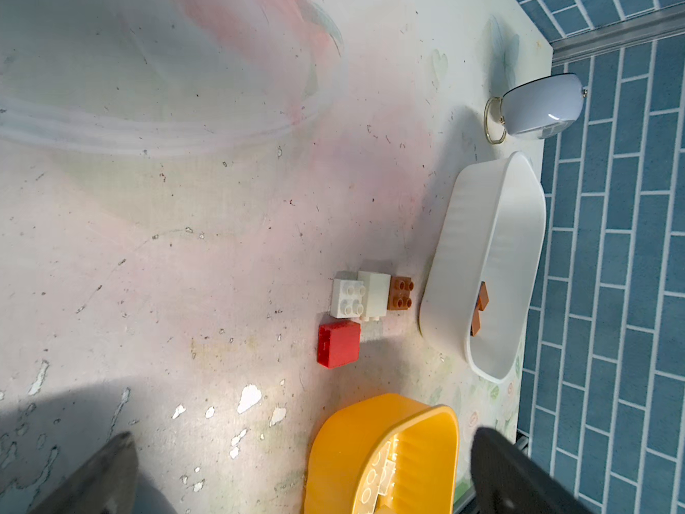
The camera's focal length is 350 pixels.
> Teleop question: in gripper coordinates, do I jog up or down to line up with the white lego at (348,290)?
down
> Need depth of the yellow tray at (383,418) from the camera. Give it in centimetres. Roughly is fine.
30 cm
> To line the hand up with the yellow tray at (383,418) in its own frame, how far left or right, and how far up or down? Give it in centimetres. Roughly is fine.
right by 7 cm, down by 17 cm
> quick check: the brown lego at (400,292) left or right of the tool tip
right
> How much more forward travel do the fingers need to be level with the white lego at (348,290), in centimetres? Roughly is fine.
20 cm
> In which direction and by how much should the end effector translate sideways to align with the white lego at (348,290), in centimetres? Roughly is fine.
right by 4 cm
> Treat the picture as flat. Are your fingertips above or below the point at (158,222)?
below
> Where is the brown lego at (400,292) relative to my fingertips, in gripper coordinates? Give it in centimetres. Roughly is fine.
right by 10 cm, down by 11 cm, forward by 23 cm
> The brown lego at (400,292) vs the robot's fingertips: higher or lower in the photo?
higher
